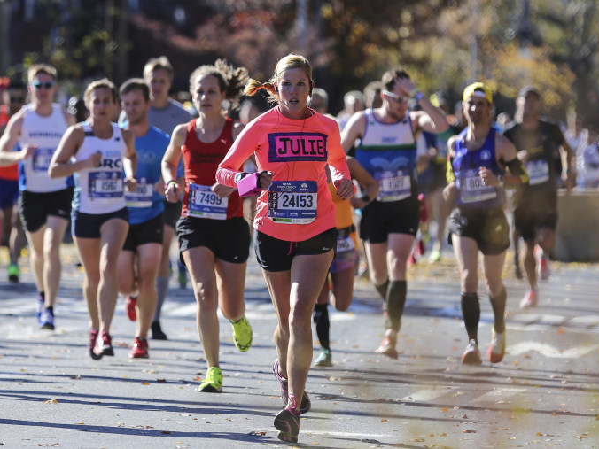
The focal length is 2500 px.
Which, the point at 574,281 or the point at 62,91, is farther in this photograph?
the point at 62,91

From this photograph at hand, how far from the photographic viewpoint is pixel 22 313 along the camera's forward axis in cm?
2281

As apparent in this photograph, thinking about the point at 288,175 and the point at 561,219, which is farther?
the point at 561,219

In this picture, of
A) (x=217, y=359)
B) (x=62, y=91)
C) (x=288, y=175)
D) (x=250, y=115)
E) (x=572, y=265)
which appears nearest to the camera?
(x=288, y=175)

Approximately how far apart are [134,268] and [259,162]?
5.32m

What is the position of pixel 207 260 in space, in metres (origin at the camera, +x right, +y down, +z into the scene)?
(-0.55, 0.22, 15.04)

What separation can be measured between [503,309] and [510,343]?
7.66 feet

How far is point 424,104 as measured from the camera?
17325 mm

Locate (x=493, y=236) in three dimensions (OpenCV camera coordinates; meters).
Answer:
(1.35, 0.08, 17.34)

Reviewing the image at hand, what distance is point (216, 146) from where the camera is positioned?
15330 mm

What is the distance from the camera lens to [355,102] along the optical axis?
26967 millimetres

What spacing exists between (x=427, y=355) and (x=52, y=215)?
144 inches

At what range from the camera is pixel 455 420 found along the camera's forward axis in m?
13.4

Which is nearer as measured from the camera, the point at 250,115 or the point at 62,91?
the point at 250,115

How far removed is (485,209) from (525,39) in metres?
55.4

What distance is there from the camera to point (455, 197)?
17465mm

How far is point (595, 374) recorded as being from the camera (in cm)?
1702

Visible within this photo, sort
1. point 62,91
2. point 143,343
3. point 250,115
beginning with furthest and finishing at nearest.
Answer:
point 62,91 > point 250,115 > point 143,343

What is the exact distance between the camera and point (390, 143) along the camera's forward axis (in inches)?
726

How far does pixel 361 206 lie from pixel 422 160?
8.21 m

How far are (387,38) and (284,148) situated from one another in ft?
192

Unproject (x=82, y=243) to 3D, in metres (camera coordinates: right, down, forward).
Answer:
(-1.50, 0.13, 17.25)

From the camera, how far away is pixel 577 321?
2279 cm
